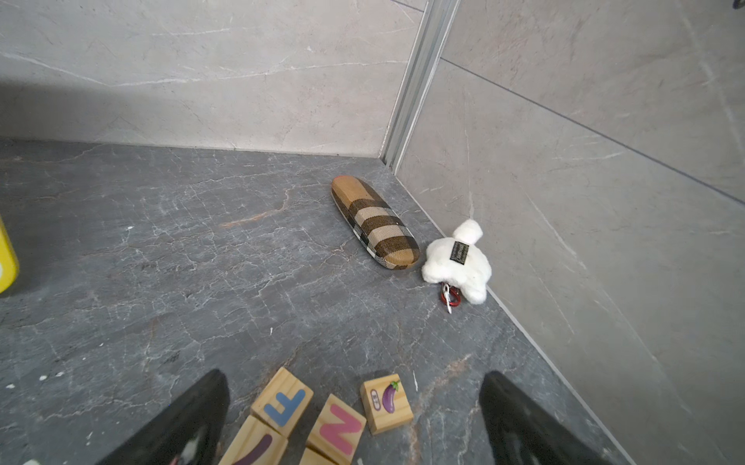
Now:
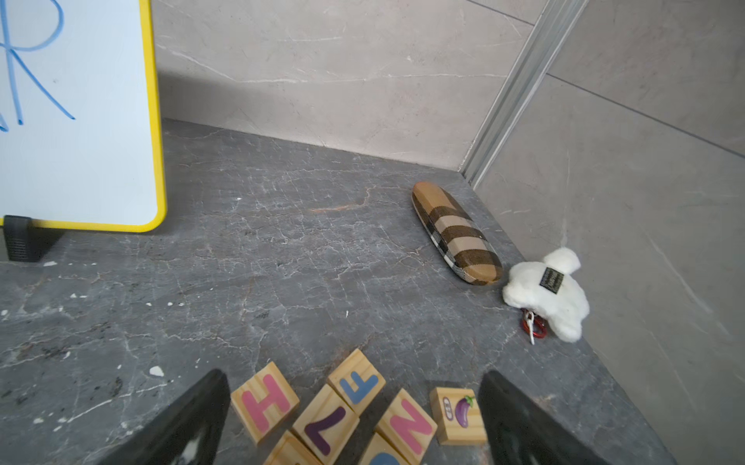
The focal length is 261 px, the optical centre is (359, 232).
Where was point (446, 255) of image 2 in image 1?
[368, 246]
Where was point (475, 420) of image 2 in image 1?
[401, 402]
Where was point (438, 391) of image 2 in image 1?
[365, 385]
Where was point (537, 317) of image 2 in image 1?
[452, 288]
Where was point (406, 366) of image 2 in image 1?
[336, 368]
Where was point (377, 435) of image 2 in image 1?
[308, 449]
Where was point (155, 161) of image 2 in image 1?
out of view
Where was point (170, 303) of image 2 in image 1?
[43, 377]
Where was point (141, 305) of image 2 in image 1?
[1, 390]
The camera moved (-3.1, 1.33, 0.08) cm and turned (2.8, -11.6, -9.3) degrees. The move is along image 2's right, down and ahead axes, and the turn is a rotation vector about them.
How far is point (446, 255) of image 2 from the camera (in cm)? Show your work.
Match in image 1: (368, 246)
Lens distortion: small
Without the rotation = (368, 246) rotated by (-2.8, 11.6, 9.3) degrees = (418, 265)
Disparity in x = 418 - 446 = -28 px
Pixels from centre = 418 - 359 = 59 px
Depth = (focal length · move right - pixels from centre · move ahead) / disparity = (261 · (-3.1) - 59 · 0.08) / (-28) = (-809.1 - 4.72) / (-28) = -813.82 / (-28) = 29.1 cm
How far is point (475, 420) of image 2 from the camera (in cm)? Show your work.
Match in image 1: (401, 402)
Lens distortion: small, but non-square pixels can throw off triangulation
Depth ≈ 17.9 cm
